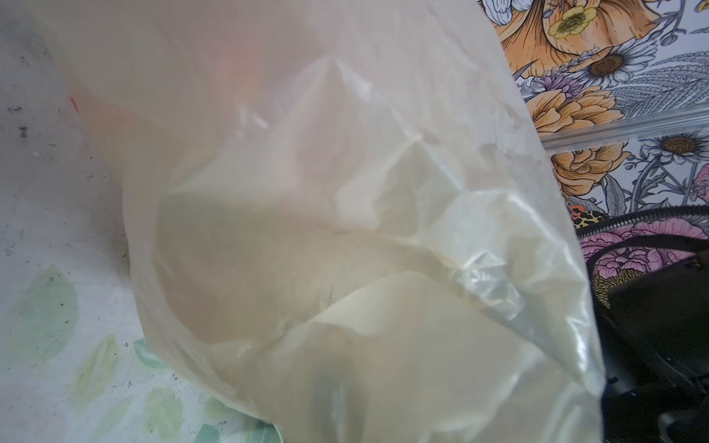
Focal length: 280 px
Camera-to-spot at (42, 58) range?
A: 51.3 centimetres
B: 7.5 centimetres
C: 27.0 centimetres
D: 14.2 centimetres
D: 14.2 centimetres
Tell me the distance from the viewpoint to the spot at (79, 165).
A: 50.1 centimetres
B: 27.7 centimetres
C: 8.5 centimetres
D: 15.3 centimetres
D: 15.3 centimetres
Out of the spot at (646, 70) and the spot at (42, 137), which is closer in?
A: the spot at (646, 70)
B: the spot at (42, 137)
B: the spot at (42, 137)
